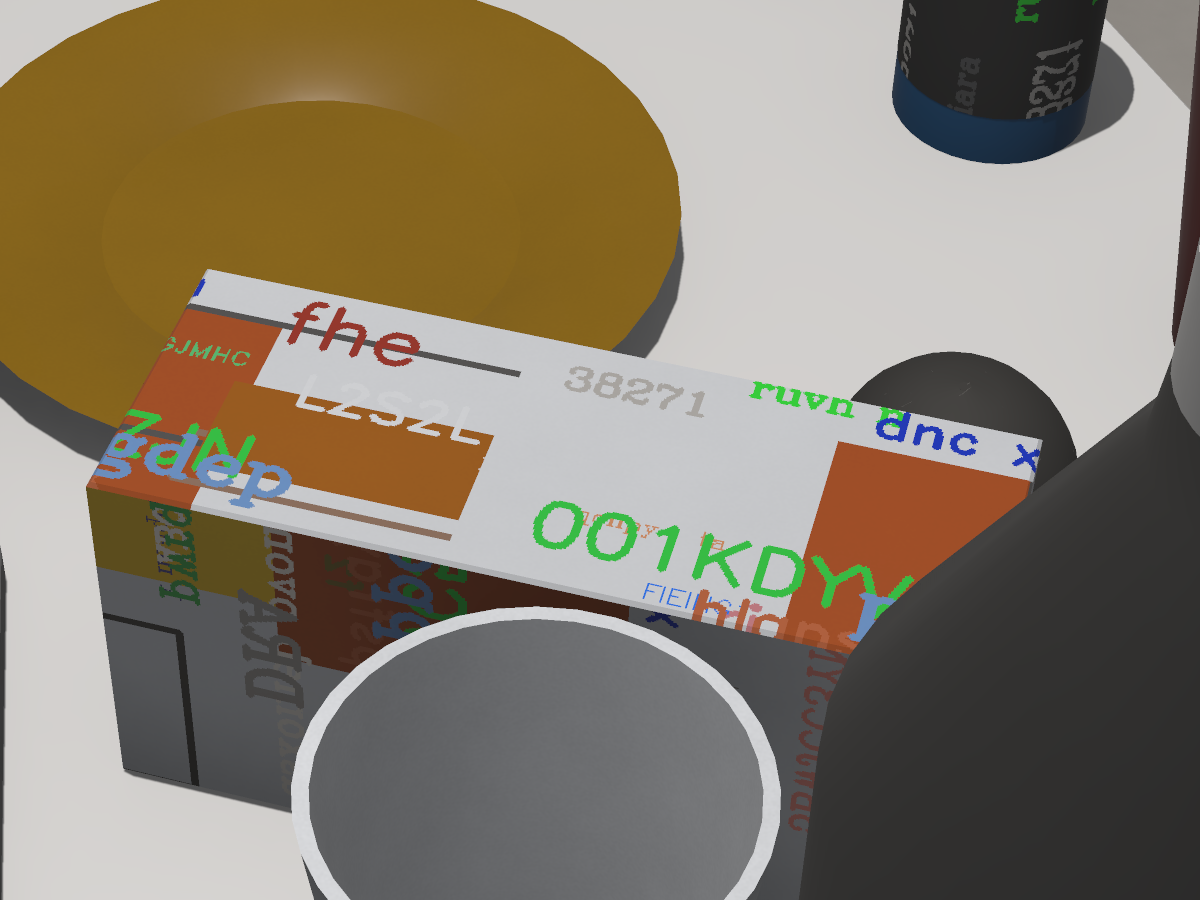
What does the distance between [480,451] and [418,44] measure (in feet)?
0.800

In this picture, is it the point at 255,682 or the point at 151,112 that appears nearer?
the point at 255,682

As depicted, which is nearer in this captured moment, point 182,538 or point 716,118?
point 182,538

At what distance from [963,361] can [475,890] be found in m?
0.165

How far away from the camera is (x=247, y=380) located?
1.902ft

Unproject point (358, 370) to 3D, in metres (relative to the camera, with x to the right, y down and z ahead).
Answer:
(-0.048, -0.016, 0.583)

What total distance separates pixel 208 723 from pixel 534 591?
0.092m

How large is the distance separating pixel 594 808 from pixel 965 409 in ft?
0.436

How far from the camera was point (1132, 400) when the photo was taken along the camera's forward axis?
71.0cm

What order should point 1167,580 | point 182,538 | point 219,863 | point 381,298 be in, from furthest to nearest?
point 381,298
point 219,863
point 182,538
point 1167,580

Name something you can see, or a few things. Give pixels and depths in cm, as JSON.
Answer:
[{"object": "plate", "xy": [319, 178], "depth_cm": 75.4}]

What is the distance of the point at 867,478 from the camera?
56.6cm

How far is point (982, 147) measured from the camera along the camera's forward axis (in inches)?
30.32

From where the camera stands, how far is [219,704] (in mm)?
594

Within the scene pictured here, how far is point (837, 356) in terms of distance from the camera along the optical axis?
71.8 centimetres

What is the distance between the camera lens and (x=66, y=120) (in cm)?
75.6

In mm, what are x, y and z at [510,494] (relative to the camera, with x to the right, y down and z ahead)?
(-17, 9, 560)

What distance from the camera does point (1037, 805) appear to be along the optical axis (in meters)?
0.295
